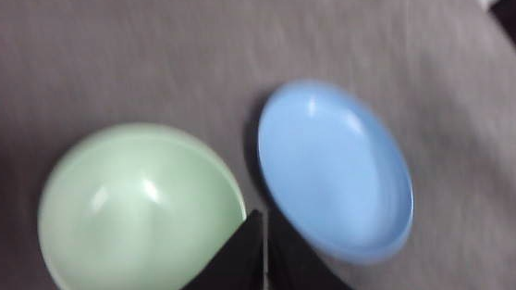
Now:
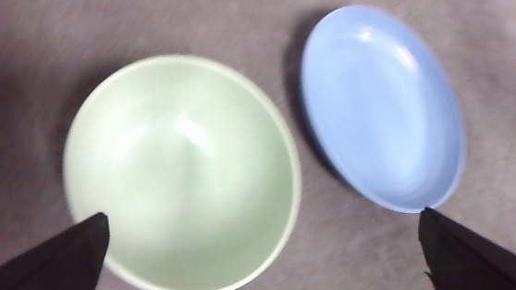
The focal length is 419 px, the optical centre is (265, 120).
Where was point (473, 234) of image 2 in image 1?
on the gripper
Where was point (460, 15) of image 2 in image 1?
[409, 88]
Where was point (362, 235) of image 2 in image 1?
hidden
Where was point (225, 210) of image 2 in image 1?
[184, 263]
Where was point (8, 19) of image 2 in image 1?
[4, 106]
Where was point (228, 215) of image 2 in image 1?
[188, 267]
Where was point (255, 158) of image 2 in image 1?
[213, 215]
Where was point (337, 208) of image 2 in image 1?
hidden
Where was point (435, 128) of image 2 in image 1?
[386, 187]
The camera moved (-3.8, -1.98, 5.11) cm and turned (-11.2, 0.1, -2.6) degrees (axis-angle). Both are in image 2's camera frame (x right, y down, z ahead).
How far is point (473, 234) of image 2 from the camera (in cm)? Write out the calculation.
In image 1: it moves with the camera, so can't triangulate
Depth by eye ≈ 10.3 cm
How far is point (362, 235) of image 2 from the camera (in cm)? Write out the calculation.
In image 1: hidden, so can't triangulate
Depth by eye ≈ 35.4 cm
